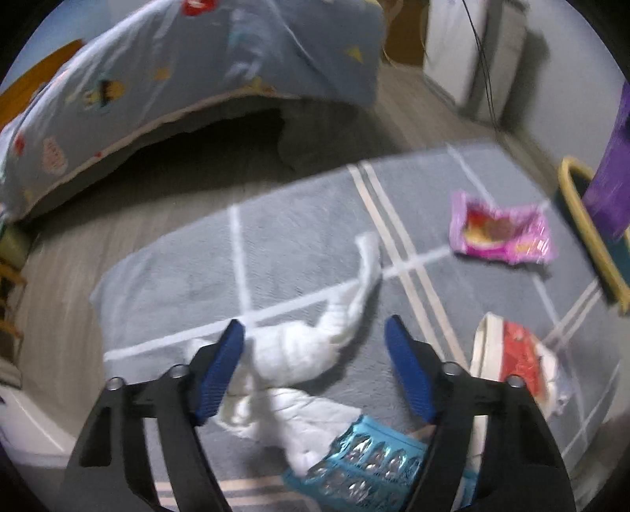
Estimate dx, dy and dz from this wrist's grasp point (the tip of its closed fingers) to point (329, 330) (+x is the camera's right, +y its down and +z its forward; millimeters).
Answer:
(8, 5, 4)

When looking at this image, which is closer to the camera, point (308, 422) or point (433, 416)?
point (433, 416)

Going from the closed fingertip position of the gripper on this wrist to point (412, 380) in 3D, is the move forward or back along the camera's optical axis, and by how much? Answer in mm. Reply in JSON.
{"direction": "back", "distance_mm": 50}

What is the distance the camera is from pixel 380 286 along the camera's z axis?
169 millimetres

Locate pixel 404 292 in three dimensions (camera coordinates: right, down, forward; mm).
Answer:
(65, 23, 166)

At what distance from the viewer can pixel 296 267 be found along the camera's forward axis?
179 millimetres

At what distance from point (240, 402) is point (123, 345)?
0.125m

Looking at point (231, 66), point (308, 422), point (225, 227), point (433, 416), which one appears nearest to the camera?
point (433, 416)

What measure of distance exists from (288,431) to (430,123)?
88.9cm

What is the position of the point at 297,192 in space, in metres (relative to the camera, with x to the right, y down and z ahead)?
(-0.016, -0.061, 0.211)

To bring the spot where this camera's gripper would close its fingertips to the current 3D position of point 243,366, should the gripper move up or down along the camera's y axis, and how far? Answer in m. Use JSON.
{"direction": "down", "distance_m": 0.022}

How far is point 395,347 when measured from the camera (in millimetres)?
102

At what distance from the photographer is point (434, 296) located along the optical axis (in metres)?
0.162

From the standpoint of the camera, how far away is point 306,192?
211 mm

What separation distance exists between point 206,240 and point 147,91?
0.473m

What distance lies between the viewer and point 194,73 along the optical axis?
0.335m

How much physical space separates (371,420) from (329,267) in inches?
4.36

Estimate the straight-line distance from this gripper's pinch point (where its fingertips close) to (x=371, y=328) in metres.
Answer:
0.047

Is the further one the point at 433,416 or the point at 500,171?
the point at 500,171

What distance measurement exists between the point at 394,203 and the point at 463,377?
16.4 centimetres

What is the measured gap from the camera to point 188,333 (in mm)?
158

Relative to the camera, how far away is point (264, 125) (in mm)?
677

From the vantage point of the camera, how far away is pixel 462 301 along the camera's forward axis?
0.519 feet

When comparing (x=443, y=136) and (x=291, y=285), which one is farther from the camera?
(x=443, y=136)

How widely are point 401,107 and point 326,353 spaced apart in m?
0.900

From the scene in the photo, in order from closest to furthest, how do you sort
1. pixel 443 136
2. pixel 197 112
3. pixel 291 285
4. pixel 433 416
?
pixel 433 416 < pixel 291 285 < pixel 197 112 < pixel 443 136

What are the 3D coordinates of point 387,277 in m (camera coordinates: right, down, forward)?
(0.053, 0.013, 0.172)
